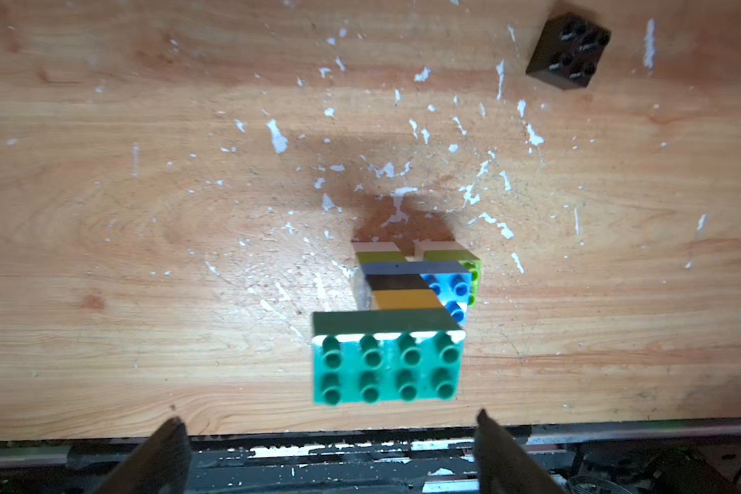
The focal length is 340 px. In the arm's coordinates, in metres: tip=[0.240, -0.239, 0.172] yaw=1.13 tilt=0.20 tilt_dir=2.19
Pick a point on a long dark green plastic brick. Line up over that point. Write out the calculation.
Long dark green plastic brick: at (401, 366)
Spot straight below the gripper: (314, 343)
Gap right in the image: about 0.036 m
Gap up in the image: about -0.011 m
Image right, in the arm's axes = (cos(yaw), sin(yaw)) = (cos(1.13), sin(1.13)) = (0.427, 0.904)
Image up, in the arm's axes = (-sin(yaw), cos(yaw)) = (-0.904, 0.427)
Move = gap right * image right + gap up * image up = 0.036 * (0.427, 0.904) + (-0.011) * (-0.904, 0.427) = (0.025, 0.028) m
Target = tip + move = (0.240, -0.239) + (0.025, 0.028) = (0.265, -0.211) m
Distance to move = sqrt(0.025^2 + 0.028^2) = 0.038 m
Lined up to begin with (within 0.02 m)? 0.038 >= 0.02, so no
